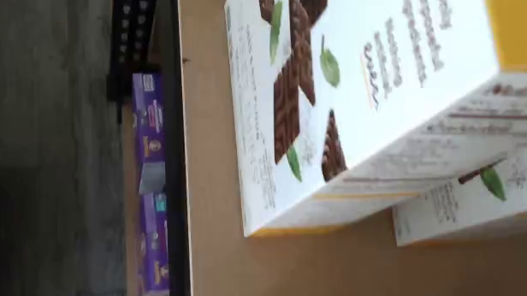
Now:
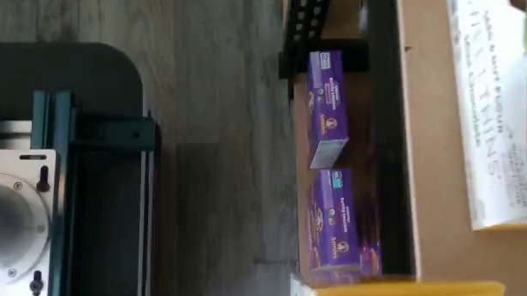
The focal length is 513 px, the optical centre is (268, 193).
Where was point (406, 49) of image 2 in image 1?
[184, 61]
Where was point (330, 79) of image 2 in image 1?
[154, 101]
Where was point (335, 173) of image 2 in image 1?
[159, 195]
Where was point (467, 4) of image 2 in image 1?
[236, 21]
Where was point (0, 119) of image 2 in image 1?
out of view
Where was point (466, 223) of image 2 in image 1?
[240, 231]
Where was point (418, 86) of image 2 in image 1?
[196, 98]
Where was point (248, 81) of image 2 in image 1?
[73, 102]
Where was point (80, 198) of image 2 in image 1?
out of view
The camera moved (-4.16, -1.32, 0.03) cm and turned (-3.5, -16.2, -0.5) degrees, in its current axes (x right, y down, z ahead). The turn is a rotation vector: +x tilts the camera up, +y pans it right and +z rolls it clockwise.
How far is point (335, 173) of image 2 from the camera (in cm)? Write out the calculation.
Same point in image 1: (159, 195)
Lens distortion: small
With the camera's turn undone = (159, 195) rotated by (3.5, 16.2, 0.5) degrees = (306, 163)
Parallax in x = 306 − 335 = -29 px
Pixels from centre = 306 − 268 = 38 px
Depth = (focal length × move right − pixels from centre × move ahead) ÷ parallax = (513 × (-4.16) − 38 × 0.03) ÷ (-29) = (-2134.08 − 1.14) ÷ (-29) = -2135.22 ÷ (-29) = 73.6 cm
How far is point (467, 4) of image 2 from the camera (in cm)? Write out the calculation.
Same point in image 1: (236, 21)
Lens distortion: small
With the camera's turn undone = (236, 21) rotated by (3.5, 16.2, 0.5) degrees = (386, -19)
Parallax in x = 386 − 467 = -81 px
Pixels from centre = 386 − 268 = 118 px
Depth = (focal length × move right − pixels from centre × move ahead) ÷ parallax = (513 × (-4.16) − 118 × 0.03) ÷ (-81) = (-2134.08 − 3.54) ÷ (-81) = -2137.62 ÷ (-81) = 26.4 cm
